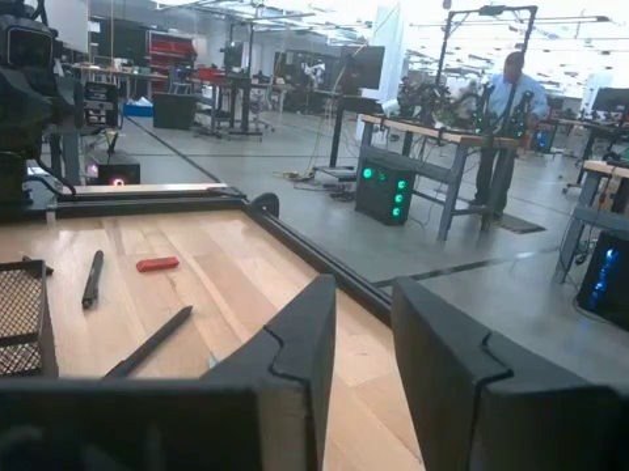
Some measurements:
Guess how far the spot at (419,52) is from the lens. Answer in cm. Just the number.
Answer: 430.0
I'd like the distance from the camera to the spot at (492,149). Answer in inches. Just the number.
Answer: 143.9
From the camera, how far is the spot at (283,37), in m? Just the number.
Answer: 5.091
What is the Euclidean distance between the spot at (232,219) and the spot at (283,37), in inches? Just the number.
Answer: 193.8
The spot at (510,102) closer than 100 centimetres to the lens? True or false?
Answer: false
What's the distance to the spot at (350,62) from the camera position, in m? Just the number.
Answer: 3.870
